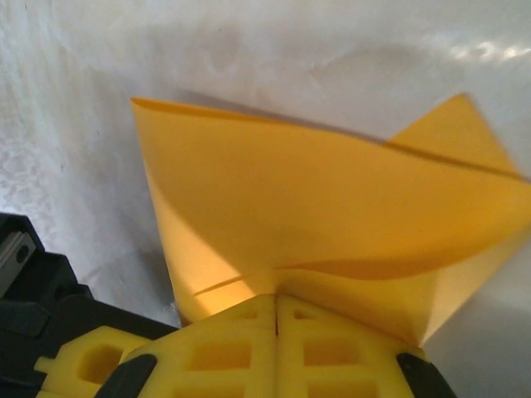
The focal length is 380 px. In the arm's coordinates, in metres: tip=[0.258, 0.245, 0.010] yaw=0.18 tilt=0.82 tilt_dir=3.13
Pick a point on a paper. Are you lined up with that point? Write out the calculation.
Paper: pixel (384, 234)
Spot straight below the gripper: (282, 309)
Gap right in the picture ≈ 0.026 m
Gap up in the picture ≈ 0.031 m
Picture right, in the arm's axes = (cos(yaw), sin(yaw)) = (cos(0.18), sin(0.18)) = (0.984, 0.179)
Picture up, in the arm's axes = (-sin(yaw), cos(yaw)) = (-0.179, 0.984)
Move = gap right × picture right + gap up × picture up = 0.026 × (0.984, 0.179) + 0.031 × (-0.179, 0.984) = (0.020, 0.035) m
New position = tip + move = (0.258, 0.245) + (0.020, 0.035) = (0.278, 0.280) m
Distance to move = √(0.020² + 0.035²) = 0.040 m
Lined up (within 0.02 m)? 0.040 ≥ 0.02, so no
